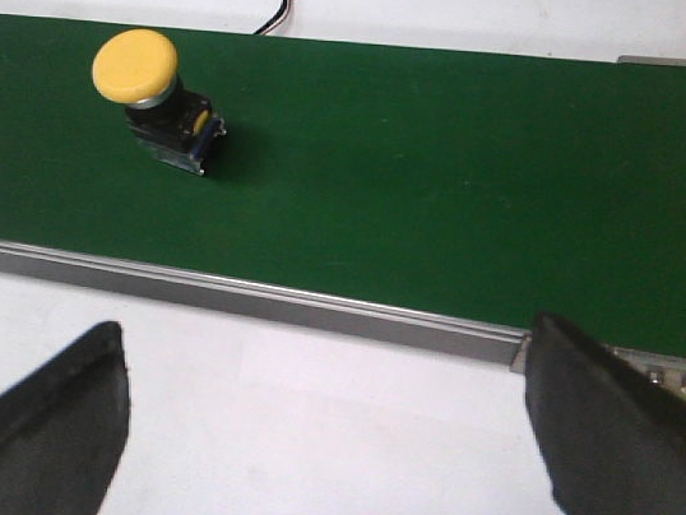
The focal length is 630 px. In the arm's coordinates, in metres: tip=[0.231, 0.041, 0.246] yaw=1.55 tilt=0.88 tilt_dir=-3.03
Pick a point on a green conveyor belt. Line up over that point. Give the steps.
Green conveyor belt: at (474, 186)
Spot straight below the gripper: (415, 481)
Offset right in the picture ≈ 0.042 m
Offset up in the picture ≈ 0.123 m
Picture right, in the arm's axes = (cos(yaw), sin(yaw)) = (cos(1.55), sin(1.55)) = (0.021, 1.000)
Picture up, in the arm's axes = (-sin(yaw), cos(yaw)) = (-1.000, 0.021)
Move = offset right · picture right + offset up · picture up = 0.042 · (0.021, 1.000) + 0.123 · (-1.000, 0.021) = (-0.122, 0.045) m
Target = tip + move = (0.231, 0.041) + (-0.122, 0.045) = (0.109, 0.086) m
Distance to move = √((-0.122)² + 0.045²) = 0.130 m
Lined up before moving (within 0.02 m)? 0.130 ≥ 0.02, so no
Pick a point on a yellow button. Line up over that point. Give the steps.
Yellow button: at (134, 65)
Spot straight below the gripper: (415, 481)
Offset right in the picture ≈ -0.094 m
Offset up in the picture ≈ 0.145 m
Picture right, in the arm's axes = (cos(yaw), sin(yaw)) = (cos(1.55), sin(1.55)) = (0.021, 1.000)
Picture up, in the arm's axes = (-sin(yaw), cos(yaw)) = (-1.000, 0.021)
Move = offset right · picture right + offset up · picture up = -0.094 · (0.021, 1.000) + 0.145 · (-1.000, 0.021) = (-0.147, -0.091) m
Target = tip + move = (0.231, 0.041) + (-0.147, -0.091) = (0.084, -0.050) m
Distance to move = √((-0.147)² + (-0.091)²) = 0.173 m
Lined up before moving (within 0.02 m)? 0.173 ≥ 0.02, so no
